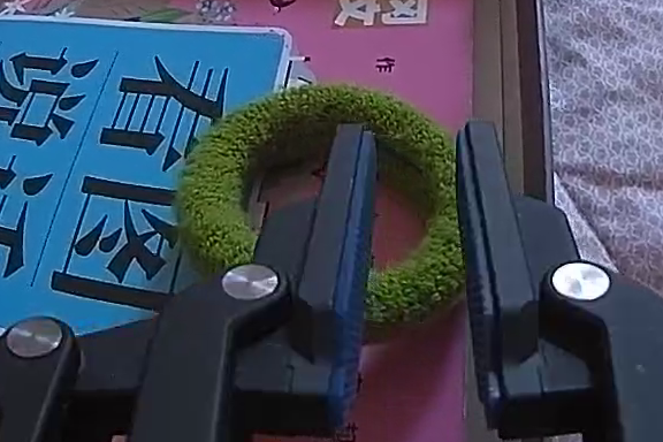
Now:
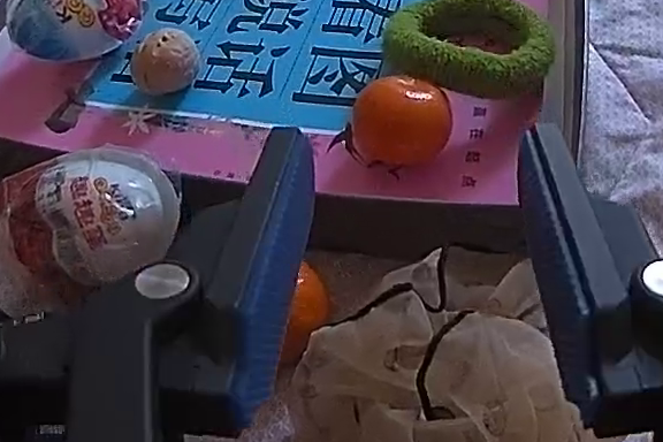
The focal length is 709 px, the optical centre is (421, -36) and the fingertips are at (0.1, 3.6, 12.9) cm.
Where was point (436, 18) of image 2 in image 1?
[274, 144]
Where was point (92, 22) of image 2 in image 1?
out of view
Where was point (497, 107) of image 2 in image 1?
[375, 353]
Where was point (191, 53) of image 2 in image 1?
out of view
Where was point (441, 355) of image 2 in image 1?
out of view
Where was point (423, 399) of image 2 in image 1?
out of view
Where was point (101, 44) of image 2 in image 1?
out of view
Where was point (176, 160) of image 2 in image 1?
out of view
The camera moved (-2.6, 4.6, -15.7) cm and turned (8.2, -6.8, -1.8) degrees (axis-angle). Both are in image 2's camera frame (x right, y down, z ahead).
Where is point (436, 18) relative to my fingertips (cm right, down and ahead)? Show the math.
Same point in image 1: (274, 144)
Lens distortion: small
Corrected for the turn = (274, 144) rotated by (-8.2, 6.8, 1.8) degrees = (348, 249)
Shift in y = 249 - 18 = 231 px
Pixels from centre = 249 - (-36) = 285 px
Depth = (focal length · move down - pixels from centre · move ahead) / shift = (709 · 4.6 - 285 · (-15.7)) / 231 = (3261.4 - (-4474.5)) / 231 = 7735.9 / 231 = 33.5 cm
Right of the camera = (x - centre x) · depth / focal length = (436 - 421) · 33.5 / 709 = 0.7 cm
Down from the camera = (y - centre y) · depth / focal length = (18 - (-36)) · 33.5 / 709 = 2.6 cm
From the fingertips = (right, down, depth) - fingertips = (0.7, 2.6, 33.5) - (0.1, 3.6, 12.9) = (0.6, -1.0, 20.6) cm
Between the fingers? no
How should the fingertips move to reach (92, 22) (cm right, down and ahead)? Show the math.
Same point in image 1: out of view, so can't triangulate
Estimated depth ≈ 32.2 cm
Right of the camera ≈ -16.2 cm
Down from the camera ≈ 2.8 cm
From the fingertips = (right, down, depth) - fingertips = (-16.2, 2.8, 32.2) - (0.1, 3.6, 12.9) = (-16.3, -0.8, 19.3) cm
Between the fingers? no
